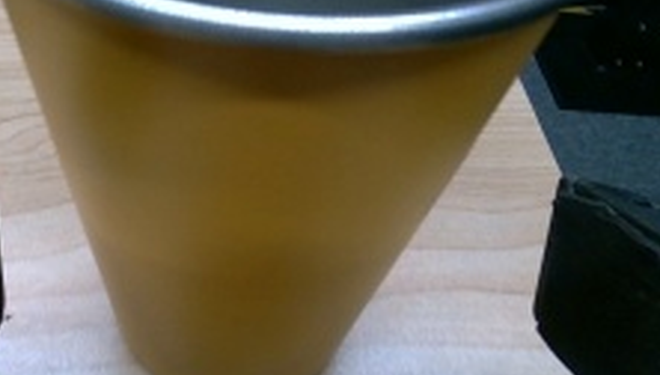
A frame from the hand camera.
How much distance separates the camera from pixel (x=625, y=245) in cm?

8.1

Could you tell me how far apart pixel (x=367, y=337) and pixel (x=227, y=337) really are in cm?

5.9

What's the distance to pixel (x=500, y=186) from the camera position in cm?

20.7

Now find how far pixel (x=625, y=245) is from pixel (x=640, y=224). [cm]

0.3

